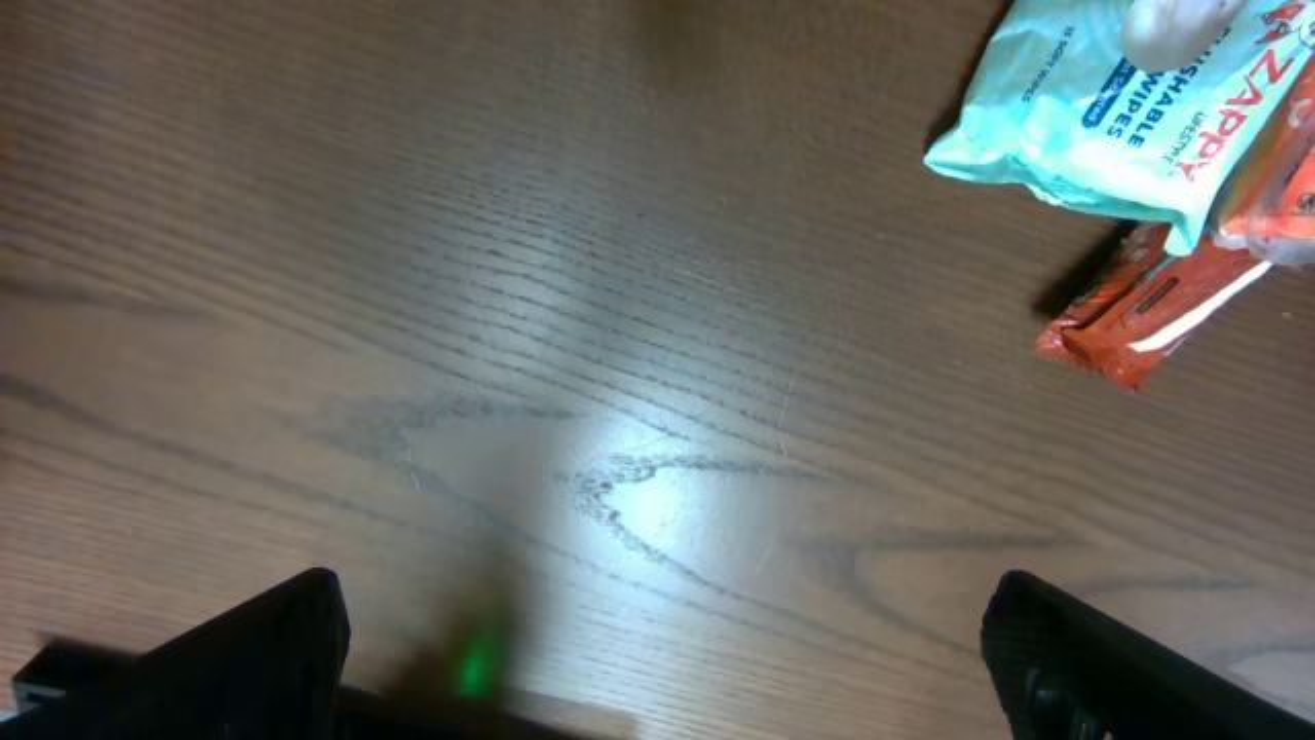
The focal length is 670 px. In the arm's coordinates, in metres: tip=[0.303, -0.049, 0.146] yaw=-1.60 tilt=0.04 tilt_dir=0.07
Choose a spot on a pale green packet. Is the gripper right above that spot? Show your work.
Pale green packet: at (1116, 136)
Going straight down, the gripper lands at: (663, 285)
Error right in the picture ≈ 0.125 m
Error up in the picture ≈ 0.056 m
Picture right, in the arm's axes = (cos(yaw), sin(yaw)) = (cos(-1.60), sin(-1.60)) = (-0.029, -1.000)
Picture up, in the arm's axes = (-sin(yaw), cos(yaw)) = (1.000, -0.029)
Move = error right × picture right + error up × picture up = 0.125 × (-0.029, -1.000) + 0.056 × (1.000, -0.029) = (0.052, -0.127) m
New position = tip + move = (0.303, -0.049) + (0.052, -0.127) = (0.355, -0.176) m
Length of the move = √(0.052² + (-0.127)²) = 0.137 m
Lined up (within 0.02 m)? 0.137 ≥ 0.02, so no
